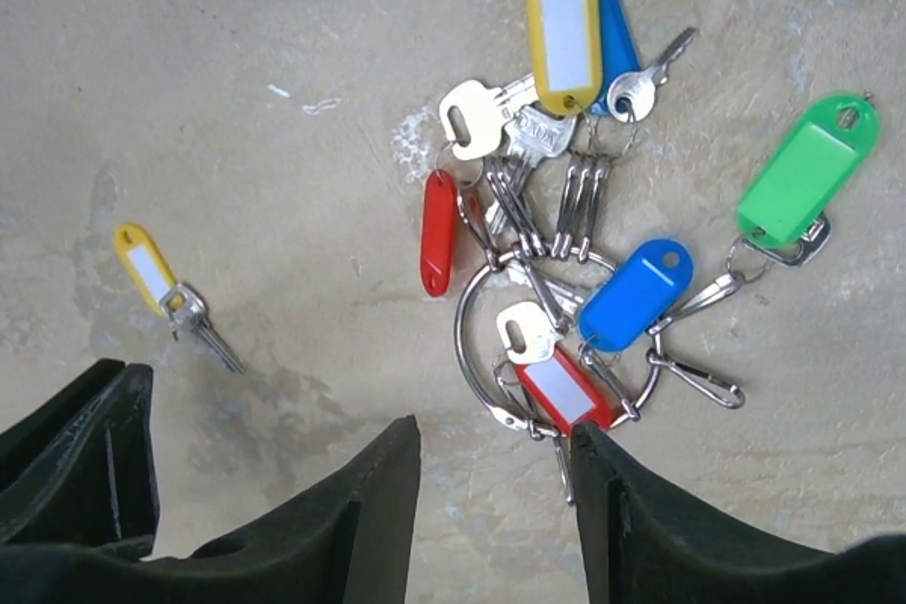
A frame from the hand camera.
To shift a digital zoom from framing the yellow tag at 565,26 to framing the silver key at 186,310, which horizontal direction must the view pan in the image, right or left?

left

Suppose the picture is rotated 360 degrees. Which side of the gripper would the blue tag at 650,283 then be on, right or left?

right

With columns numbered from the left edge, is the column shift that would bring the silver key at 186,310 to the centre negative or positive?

positive

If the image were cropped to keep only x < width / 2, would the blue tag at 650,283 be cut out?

yes

